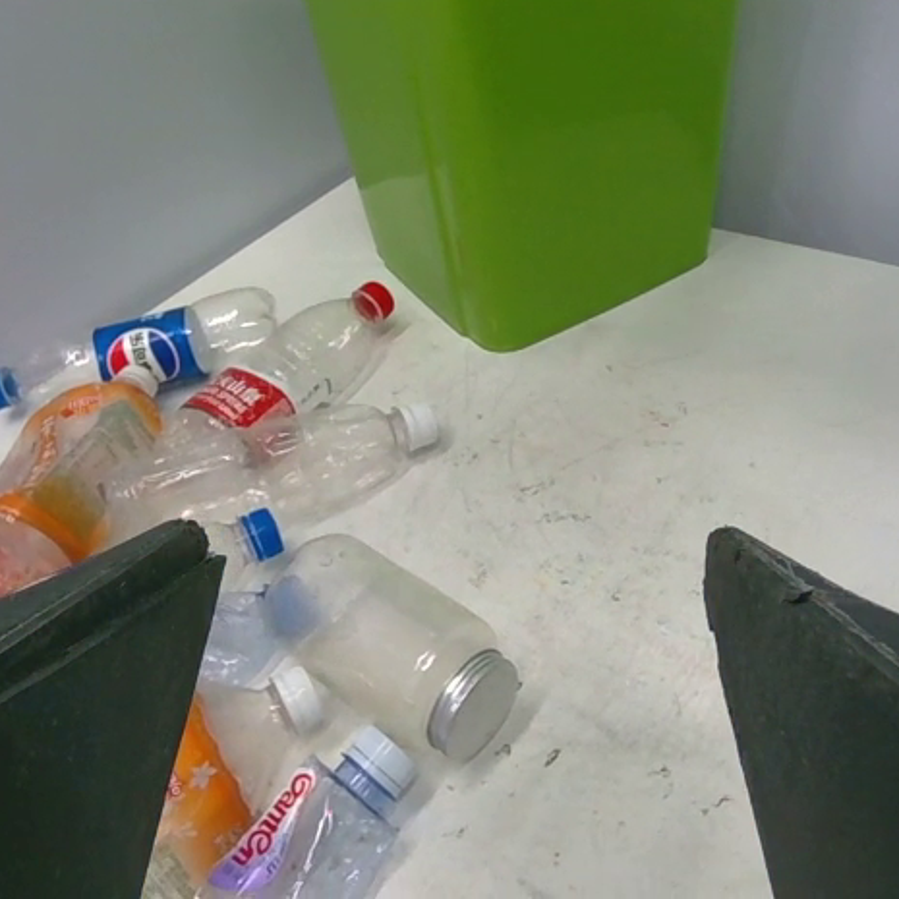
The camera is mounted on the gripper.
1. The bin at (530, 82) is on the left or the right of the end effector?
Right!
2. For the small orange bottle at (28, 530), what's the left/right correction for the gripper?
Around 25.4 cm left.
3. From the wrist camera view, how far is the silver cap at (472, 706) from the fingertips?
That's about 26.0 cm.
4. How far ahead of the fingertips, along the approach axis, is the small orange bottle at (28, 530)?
Still 17.6 cm.
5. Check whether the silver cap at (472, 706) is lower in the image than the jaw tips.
Yes.
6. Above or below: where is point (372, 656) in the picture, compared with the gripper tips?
Point (372, 656) appears below the gripper tips in the picture.
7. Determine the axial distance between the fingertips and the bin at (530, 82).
Still 42.4 cm.
